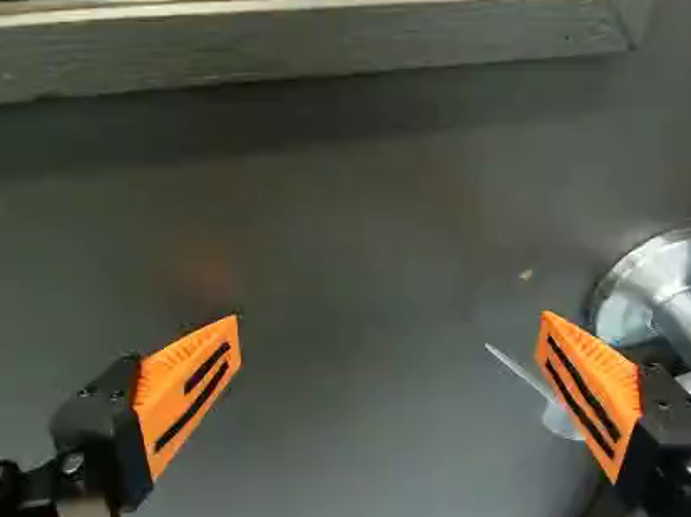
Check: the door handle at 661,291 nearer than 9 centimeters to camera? no
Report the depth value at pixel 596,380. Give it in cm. 13.0
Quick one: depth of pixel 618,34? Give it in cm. 13.0
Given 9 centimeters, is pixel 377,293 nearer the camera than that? no
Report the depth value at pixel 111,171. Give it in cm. 14.3
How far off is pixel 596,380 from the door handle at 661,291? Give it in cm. 13.0
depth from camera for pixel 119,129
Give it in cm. 13.5
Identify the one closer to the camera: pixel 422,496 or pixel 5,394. pixel 5,394
